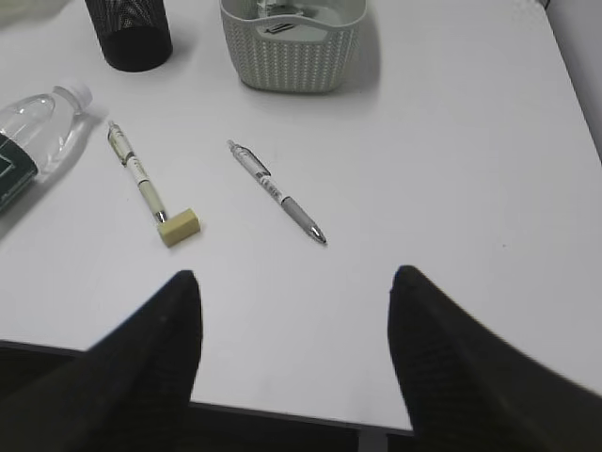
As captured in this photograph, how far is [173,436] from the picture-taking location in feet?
0.32

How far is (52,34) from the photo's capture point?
545 millimetres

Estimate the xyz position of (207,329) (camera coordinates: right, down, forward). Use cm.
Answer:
(-7.2, 9.0, 34.6)

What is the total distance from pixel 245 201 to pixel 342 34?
7.21 inches

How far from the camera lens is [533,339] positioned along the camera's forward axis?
0.35 metres

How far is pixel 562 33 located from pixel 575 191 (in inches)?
10.87

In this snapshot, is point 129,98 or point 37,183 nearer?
point 37,183

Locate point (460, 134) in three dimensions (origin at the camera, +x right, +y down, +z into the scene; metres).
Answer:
(0.162, -0.077, 0.478)

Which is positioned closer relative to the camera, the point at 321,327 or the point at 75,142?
the point at 321,327

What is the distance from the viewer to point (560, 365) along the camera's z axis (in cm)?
34.2

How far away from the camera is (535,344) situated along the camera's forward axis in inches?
13.80

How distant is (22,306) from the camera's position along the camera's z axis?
1.151ft

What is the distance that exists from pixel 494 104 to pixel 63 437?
527mm

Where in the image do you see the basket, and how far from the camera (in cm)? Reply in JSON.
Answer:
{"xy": [292, 42], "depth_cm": 43.7}

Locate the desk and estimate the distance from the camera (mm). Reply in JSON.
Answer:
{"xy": [281, 418], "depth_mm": 317}

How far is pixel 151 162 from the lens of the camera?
1.436 ft

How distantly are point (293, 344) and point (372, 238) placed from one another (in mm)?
115

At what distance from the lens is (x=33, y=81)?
0.50m

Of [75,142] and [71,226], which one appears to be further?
[75,142]
